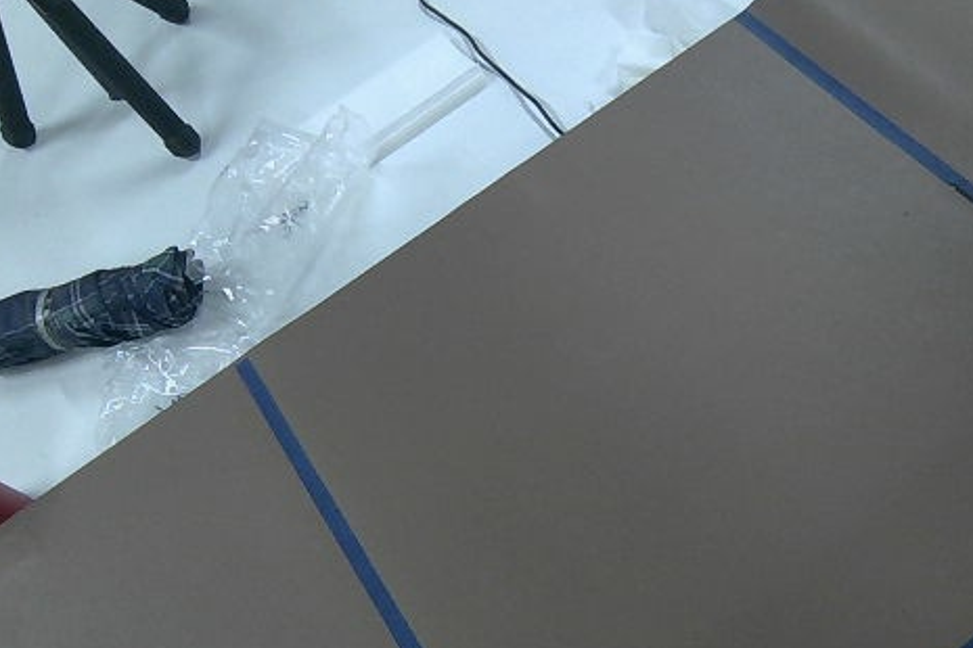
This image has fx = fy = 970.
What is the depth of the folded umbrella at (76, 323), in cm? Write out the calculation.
Real size ≈ 5.2 cm
Endpoints: (64, 283), (84, 349)
Size in pixels = sqrt((84 - 64)^2 + (349 - 283)^2) = 69 px
Depth = focal length * real size / size in pixels = 970 * 5.2 / 69 = 73.1 cm
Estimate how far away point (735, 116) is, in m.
0.623
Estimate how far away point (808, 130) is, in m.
0.607
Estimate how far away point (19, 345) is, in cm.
74.6
